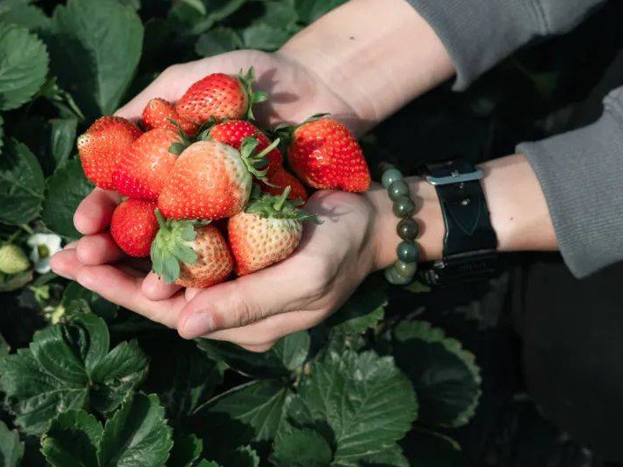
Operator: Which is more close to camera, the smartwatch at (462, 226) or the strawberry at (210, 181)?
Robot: the strawberry
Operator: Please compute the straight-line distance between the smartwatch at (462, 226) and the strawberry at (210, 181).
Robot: 0.162 m
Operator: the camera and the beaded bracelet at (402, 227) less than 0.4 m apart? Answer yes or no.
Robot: no
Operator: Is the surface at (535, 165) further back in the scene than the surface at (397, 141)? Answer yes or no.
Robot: no
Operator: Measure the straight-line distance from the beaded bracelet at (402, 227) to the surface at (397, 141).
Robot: 0.166 m
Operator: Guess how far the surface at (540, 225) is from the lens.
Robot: 0.610 m
